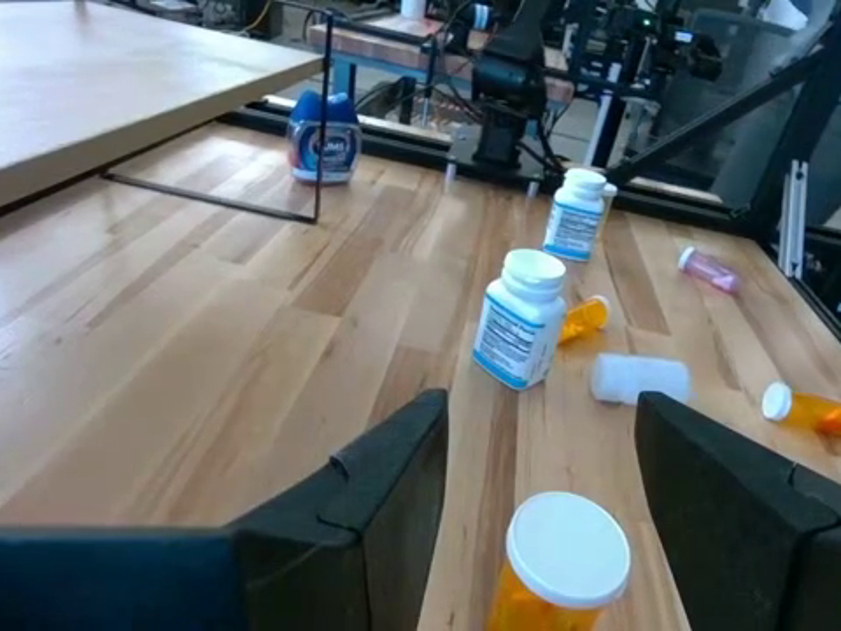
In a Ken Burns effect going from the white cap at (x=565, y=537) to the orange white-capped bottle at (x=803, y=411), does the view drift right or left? Right.
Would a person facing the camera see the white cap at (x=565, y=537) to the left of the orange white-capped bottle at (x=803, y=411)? No.
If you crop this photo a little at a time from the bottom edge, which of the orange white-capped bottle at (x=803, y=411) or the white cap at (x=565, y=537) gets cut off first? The white cap.
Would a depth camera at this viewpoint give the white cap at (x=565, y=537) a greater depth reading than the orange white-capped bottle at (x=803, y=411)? No.
